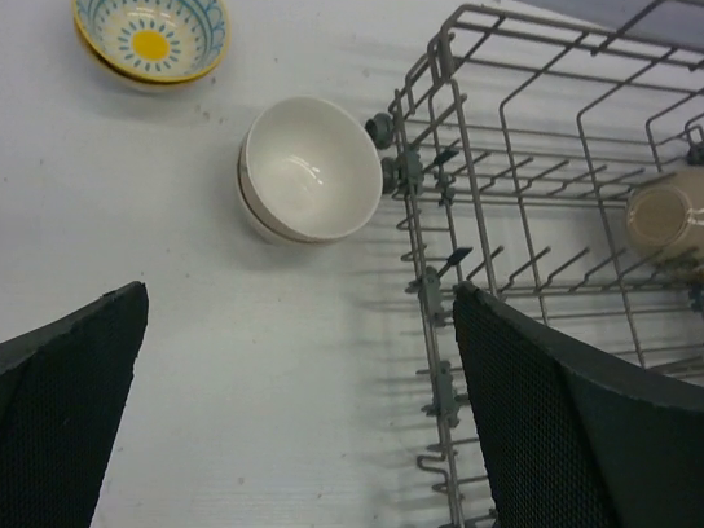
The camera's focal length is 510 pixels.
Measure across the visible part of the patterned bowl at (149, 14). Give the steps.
True size ~ 11.9 cm
Edges: (74, 16), (227, 16)
Size in the image = 227 - 74 = 153 px
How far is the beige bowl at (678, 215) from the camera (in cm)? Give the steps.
True size ~ 8.6 cm
Edges: (677, 172), (677, 262)
Size in the image = 262 - 172 = 90 px
Distance = focal length * true size / size in the image = 510 * 8.6 / 90 = 48.7 cm
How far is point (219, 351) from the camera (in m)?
0.407
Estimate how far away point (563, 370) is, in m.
0.084
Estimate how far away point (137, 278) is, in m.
0.404
